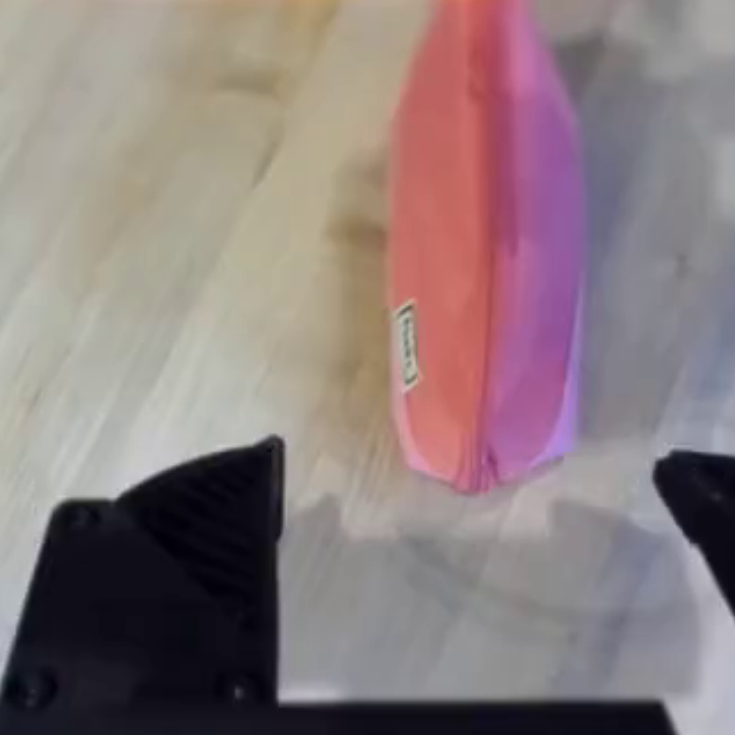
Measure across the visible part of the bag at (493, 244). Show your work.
Actual span: about 8.4 cm
Endpoints: (389, 244), (583, 244)
Span in the image = 583 - 389 = 194 px
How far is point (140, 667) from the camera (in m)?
0.125
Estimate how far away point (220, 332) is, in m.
0.422
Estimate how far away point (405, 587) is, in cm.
38.0
